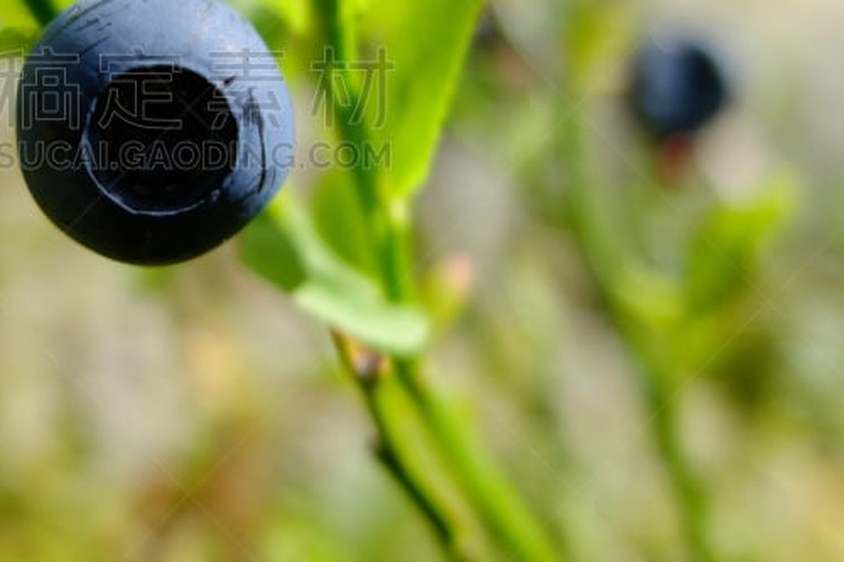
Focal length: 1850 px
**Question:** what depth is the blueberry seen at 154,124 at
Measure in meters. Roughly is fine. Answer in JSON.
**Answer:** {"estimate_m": 0.06}

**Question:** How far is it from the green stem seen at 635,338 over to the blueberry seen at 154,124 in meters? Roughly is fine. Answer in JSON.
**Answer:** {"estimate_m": 0.04}

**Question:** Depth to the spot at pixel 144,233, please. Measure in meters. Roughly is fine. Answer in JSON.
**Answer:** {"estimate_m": 0.05}

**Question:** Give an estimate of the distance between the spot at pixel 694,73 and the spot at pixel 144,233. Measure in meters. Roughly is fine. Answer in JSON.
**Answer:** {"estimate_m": 0.07}

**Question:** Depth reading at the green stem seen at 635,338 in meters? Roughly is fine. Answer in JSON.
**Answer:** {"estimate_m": 0.09}

